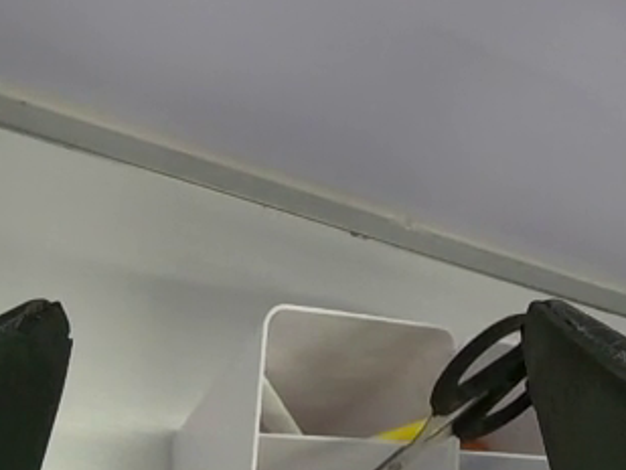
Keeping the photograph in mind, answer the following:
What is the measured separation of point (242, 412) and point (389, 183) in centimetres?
29.1

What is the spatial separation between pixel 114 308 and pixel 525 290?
0.32 meters

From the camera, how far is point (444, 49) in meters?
0.49

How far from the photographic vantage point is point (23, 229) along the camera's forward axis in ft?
1.48

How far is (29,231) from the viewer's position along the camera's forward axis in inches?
17.76

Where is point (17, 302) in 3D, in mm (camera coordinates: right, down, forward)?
(-158, 36, 424)

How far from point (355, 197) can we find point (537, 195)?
0.14m

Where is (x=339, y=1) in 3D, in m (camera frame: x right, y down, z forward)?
(0.015, -0.136, 0.459)

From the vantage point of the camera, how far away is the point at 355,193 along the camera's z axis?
594mm

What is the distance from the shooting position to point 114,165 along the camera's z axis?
0.50 meters

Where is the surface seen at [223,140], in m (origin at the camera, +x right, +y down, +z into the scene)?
(-0.062, -0.066, 0.552)

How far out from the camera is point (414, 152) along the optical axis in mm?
560

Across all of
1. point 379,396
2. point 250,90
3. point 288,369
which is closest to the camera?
point 288,369

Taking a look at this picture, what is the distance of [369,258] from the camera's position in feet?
1.83

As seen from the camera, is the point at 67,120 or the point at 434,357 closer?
the point at 434,357

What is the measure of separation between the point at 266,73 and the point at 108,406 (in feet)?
0.74

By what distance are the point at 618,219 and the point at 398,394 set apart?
31.3 centimetres

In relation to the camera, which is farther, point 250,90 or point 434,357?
point 250,90

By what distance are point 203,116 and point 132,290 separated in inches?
5.40

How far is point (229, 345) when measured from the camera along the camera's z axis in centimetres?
46.9

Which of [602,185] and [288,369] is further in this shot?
[602,185]

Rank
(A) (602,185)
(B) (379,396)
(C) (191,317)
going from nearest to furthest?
(B) (379,396)
(C) (191,317)
(A) (602,185)

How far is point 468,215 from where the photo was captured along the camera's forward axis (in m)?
0.61
